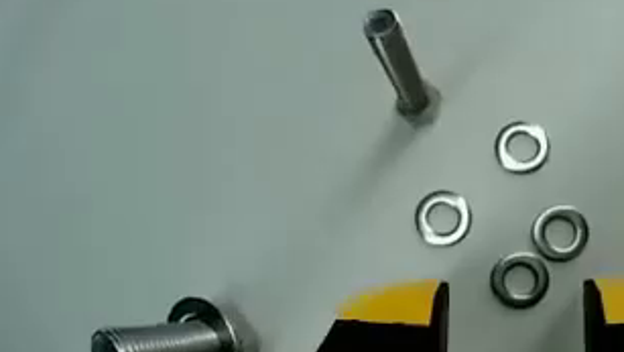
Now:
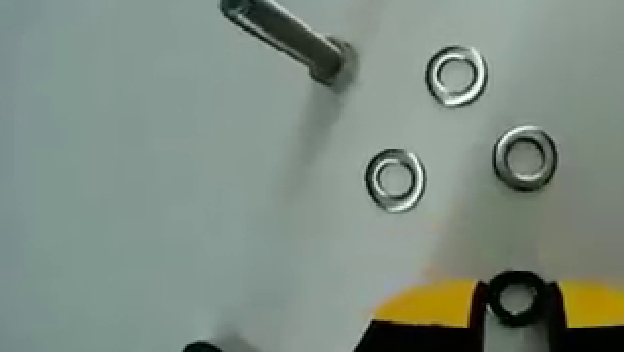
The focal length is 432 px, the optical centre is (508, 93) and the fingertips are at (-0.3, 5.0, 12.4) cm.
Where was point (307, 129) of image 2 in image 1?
[378, 151]
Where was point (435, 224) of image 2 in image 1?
[467, 265]
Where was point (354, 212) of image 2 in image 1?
[396, 236]
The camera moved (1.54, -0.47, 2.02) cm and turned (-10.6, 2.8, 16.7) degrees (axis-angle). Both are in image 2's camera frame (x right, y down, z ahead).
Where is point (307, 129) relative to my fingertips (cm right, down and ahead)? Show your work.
Same point in image 1: (378, 151)
Lens distortion: too large to triangulate
Estimated depth ≈ 13.5 cm
Right of the camera ≈ -6.8 cm
Down from the camera ≈ 1.2 cm
From the fingertips = (right, down, depth) − fingertips = (-6.8, 1.2, 13.5) − (-0.3, 5.0, 12.4) = (-6.5, -3.8, 1.1) cm
Would closing now pinch that exact spot? no
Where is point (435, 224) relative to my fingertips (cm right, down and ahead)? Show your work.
Same point in image 1: (467, 265)
Lens distortion: too large to triangulate
Estimated depth ≈ 12.9 cm
Right of the camera ≈ -2.3 cm
Down from the camera ≈ 4.1 cm
From the fingertips = (right, down, depth) − fingertips = (-2.3, 4.1, 12.9) − (-0.3, 5.0, 12.4) = (-2.0, -0.9, 0.5) cm
Would closing now pinch that exact spot? maybe
